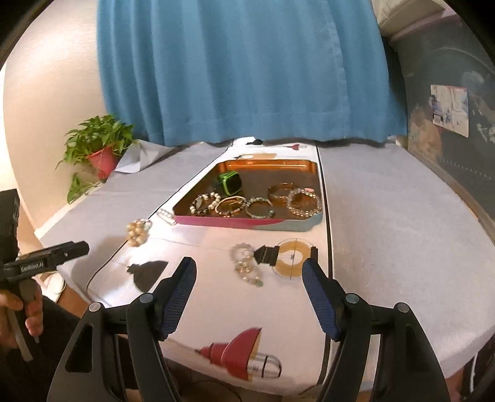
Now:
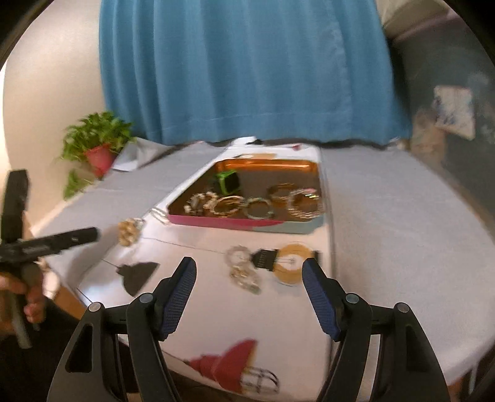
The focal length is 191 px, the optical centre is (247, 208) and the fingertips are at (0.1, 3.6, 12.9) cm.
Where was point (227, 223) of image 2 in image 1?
[230, 222]
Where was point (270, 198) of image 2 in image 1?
[271, 198]
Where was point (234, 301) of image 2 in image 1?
[239, 295]
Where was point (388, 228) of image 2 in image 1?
[385, 223]
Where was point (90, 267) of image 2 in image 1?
[98, 267]
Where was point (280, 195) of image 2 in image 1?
[280, 194]
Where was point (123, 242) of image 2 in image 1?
[132, 242]
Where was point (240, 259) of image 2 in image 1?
[243, 255]
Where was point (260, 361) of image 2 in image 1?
[265, 347]
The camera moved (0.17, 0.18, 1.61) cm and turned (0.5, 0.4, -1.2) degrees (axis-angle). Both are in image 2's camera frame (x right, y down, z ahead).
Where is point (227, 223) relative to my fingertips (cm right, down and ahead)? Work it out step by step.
In image 1: (230, 222)
Lens distortion: small
Corrected for the turn = (230, 222) rotated by (-0.5, -0.4, 1.2) degrees = (228, 223)
Shift in x = 228 - 227 = 1 px, too small to triangulate
Estimated depth ≈ 25.9 cm
Right of the camera = (x - centre x) × depth / focal length = (227 - 247) × 25.9 / 191 = -2.7 cm
Down from the camera = (y - centre y) × depth / focal length = (223 - 208) × 25.9 / 191 = 2.0 cm
Offset = (right, down, depth) - fingertips = (-2.7, 2.0, 25.9) - (0.1, 3.6, 12.9) = (-2.8, -1.6, 13.0) cm
Between the fingers? no
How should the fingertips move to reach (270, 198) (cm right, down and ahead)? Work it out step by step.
In image 1: (271, 198)
Lens distortion: small
Corrected for the turn = (271, 198) rotated by (-0.5, -0.4, 1.2) degrees = (270, 200)
Shift in y = 200 - 198 = 2 px, too small to triangulate
Estimated depth ≈ 31.9 cm
Right of the camera = (x - centre x) × depth / focal length = (270 - 247) × 31.9 / 191 = 3.8 cm
Down from the camera = (y - centre y) × depth / focal length = (198 - 208) × 31.9 / 191 = -1.7 cm
Offset = (right, down, depth) - fingertips = (3.8, -1.7, 31.9) - (0.1, 3.6, 12.9) = (3.7, -5.3, 19.0) cm
Between the fingers? no
